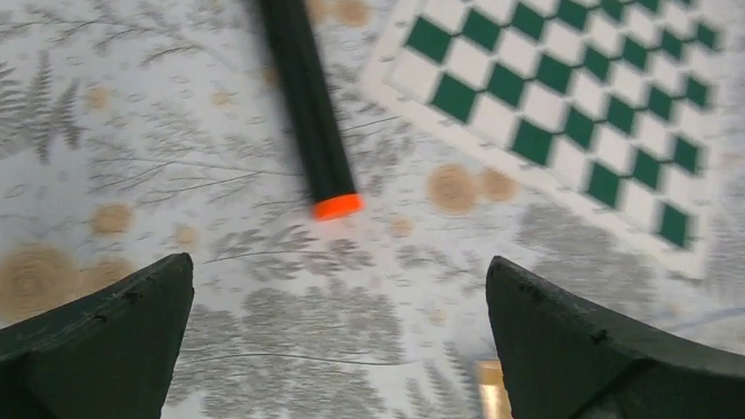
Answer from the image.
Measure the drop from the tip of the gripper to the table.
approximately 17.1 cm
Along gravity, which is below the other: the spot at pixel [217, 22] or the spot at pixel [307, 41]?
the spot at pixel [217, 22]
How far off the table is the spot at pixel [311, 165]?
approximately 2.3 cm
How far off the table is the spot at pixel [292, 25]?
approximately 3.5 cm
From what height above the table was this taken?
approximately 31.5 cm
